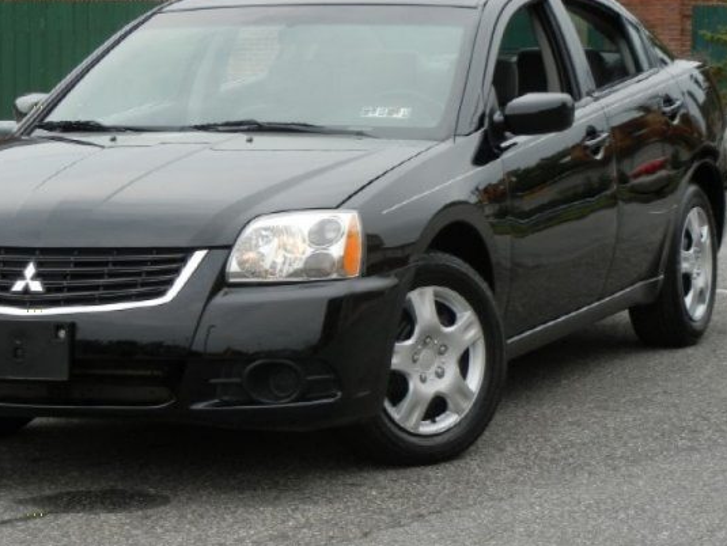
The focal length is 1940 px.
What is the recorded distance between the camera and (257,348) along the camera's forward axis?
212 inches

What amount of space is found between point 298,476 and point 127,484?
51 cm

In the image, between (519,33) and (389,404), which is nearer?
(389,404)

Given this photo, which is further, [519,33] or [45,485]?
[519,33]

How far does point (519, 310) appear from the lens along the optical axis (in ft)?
21.5

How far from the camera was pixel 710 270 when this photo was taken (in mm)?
8533

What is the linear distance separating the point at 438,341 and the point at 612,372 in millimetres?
1965

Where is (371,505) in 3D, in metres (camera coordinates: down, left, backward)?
(0.65, -0.02, -5.46)

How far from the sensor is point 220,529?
5.19m

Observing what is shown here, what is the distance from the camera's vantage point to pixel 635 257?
7.61 metres

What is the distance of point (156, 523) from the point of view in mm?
5238

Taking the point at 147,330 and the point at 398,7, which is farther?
the point at 398,7

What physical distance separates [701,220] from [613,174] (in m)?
1.27

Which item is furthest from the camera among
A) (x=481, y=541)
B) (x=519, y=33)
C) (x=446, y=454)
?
(x=519, y=33)

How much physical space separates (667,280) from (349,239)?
9.31 feet

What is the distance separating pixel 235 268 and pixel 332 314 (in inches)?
11.8

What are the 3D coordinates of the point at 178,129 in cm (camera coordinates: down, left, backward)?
(-48, 62, -649)

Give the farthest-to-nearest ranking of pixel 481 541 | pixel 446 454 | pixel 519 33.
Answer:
pixel 519 33, pixel 446 454, pixel 481 541

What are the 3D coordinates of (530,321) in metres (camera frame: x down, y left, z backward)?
(0.17, -0.57, -6.69)

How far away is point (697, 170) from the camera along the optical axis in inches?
332

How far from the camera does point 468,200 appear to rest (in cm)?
613

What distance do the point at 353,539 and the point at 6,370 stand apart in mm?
1112

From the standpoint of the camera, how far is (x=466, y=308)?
6.04m
